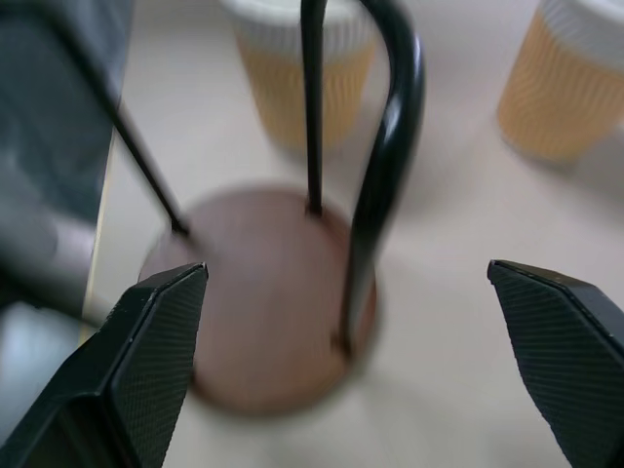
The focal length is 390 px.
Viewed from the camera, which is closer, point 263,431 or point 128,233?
point 263,431

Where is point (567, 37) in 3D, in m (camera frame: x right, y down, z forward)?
(0.111, -0.084, 0.163)

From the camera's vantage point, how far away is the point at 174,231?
187mm

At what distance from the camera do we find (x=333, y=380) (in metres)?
0.159

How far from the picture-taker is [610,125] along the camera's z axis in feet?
0.632

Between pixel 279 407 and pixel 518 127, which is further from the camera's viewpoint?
pixel 518 127

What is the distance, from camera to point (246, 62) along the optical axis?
17.6 cm

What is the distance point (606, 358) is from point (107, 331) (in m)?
0.083

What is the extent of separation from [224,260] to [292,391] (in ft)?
0.218

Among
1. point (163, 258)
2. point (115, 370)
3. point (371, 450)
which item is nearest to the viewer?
point (115, 370)

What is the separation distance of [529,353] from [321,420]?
9.4cm

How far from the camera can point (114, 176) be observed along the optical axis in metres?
0.199

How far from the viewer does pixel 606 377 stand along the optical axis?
6.2 centimetres

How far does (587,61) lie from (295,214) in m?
0.145

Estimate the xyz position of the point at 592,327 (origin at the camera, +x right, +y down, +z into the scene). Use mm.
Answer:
(49, 16, 65)

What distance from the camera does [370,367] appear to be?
0.161m

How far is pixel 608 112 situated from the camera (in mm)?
183

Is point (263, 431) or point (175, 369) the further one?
point (263, 431)

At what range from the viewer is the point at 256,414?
0.499ft

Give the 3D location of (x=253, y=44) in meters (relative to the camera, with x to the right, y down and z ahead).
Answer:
(-0.023, -0.080, 0.161)

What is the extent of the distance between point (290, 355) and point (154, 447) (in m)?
0.100

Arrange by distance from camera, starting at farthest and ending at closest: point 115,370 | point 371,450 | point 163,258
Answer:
point 163,258, point 371,450, point 115,370

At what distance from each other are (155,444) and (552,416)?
0.076m
